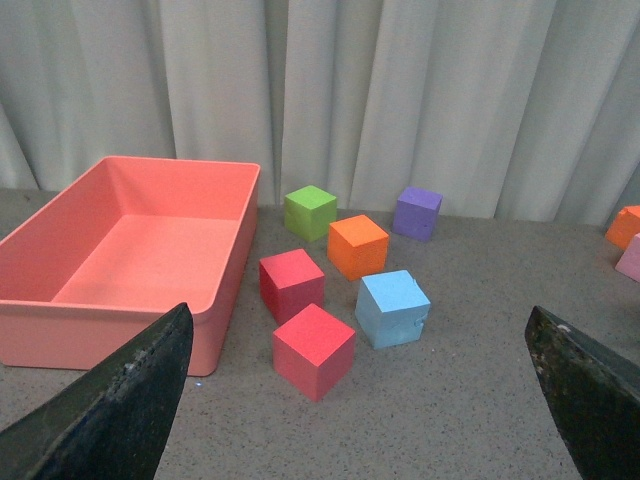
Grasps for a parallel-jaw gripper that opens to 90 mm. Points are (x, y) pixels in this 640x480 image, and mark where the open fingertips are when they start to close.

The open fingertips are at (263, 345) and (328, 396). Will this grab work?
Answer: Yes

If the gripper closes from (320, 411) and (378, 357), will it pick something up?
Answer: No

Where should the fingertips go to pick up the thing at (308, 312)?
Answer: [[270, 344], [348, 374]]

